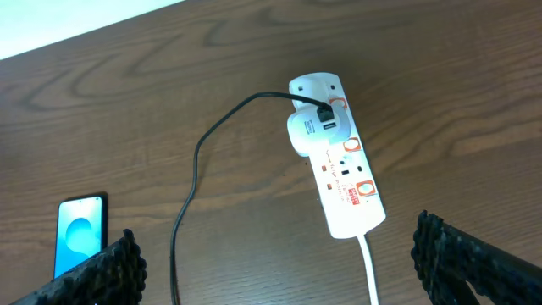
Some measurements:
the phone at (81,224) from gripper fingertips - 39.3 centimeters
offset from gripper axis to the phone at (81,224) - 26.3 centimeters to the left, 17.9 centimeters down
